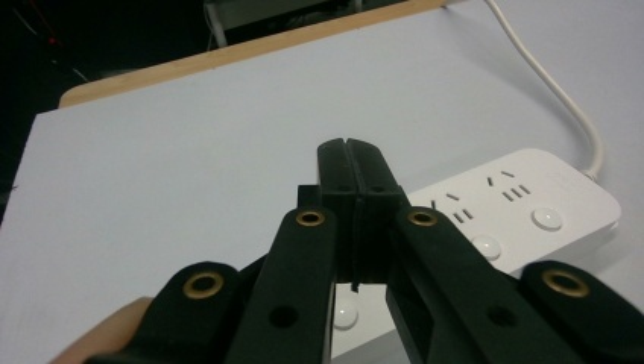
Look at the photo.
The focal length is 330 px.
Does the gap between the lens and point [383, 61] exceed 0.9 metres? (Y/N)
N.
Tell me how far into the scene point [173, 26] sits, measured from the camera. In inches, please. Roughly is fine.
Approximately 65 inches.
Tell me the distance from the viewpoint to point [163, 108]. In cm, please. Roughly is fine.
Its depth is about 37 centimetres.
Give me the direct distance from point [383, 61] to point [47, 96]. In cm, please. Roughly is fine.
My estimate is 132 centimetres.
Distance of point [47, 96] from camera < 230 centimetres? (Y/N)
Y.
